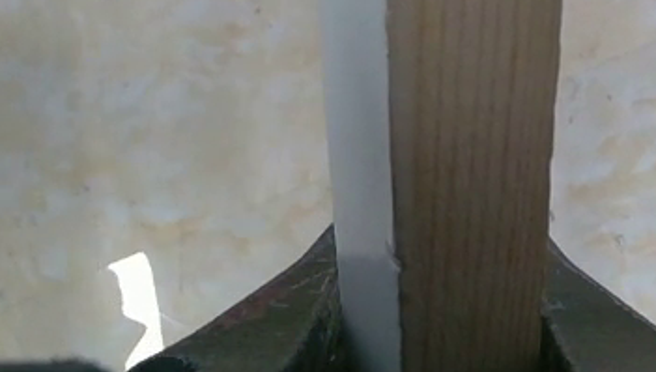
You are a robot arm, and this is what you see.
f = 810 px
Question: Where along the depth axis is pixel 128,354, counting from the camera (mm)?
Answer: Pixel 128,354 sits about 382 millimetres away.

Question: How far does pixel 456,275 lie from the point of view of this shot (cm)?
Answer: I'd say 8.7 centimetres.

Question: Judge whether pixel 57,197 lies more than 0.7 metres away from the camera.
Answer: no

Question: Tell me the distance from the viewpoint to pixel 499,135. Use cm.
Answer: Roughly 8.3 centimetres from the viewpoint.

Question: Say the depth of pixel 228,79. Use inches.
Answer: Around 13.6 inches.

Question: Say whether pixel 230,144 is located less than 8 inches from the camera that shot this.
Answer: no

